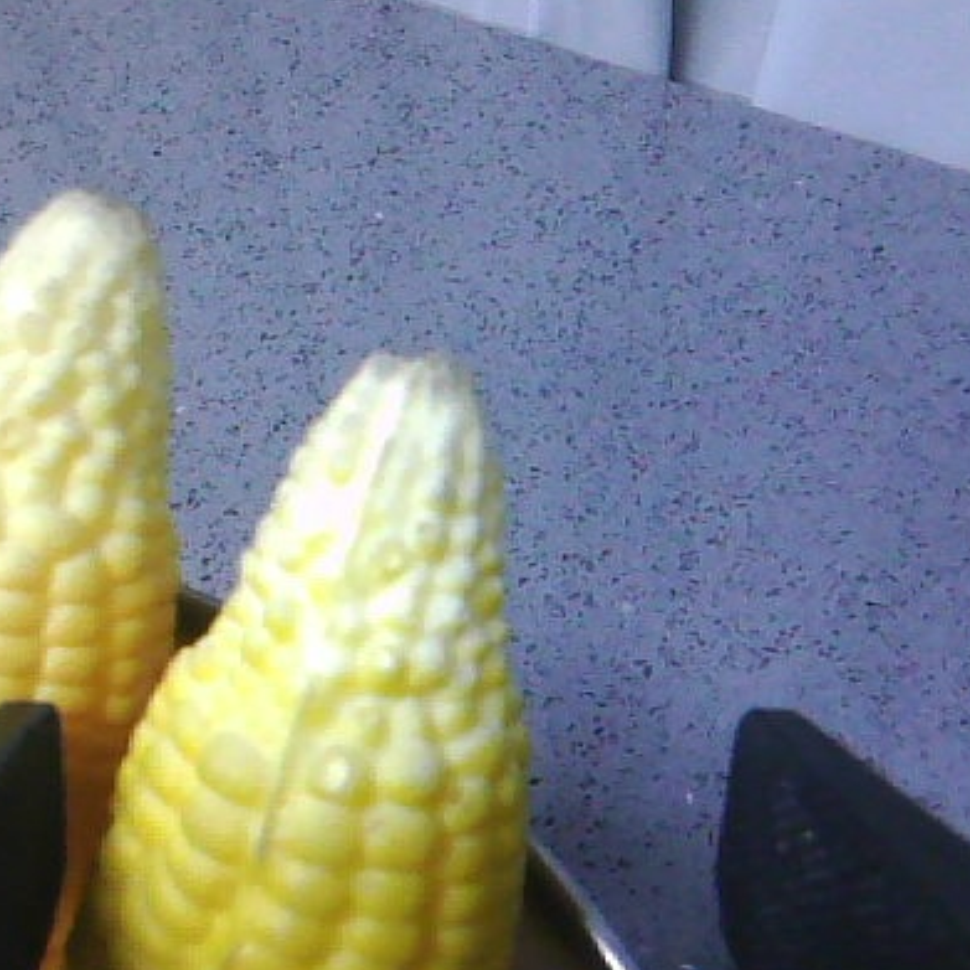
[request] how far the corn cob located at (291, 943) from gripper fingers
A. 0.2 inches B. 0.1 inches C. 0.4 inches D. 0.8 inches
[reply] D.
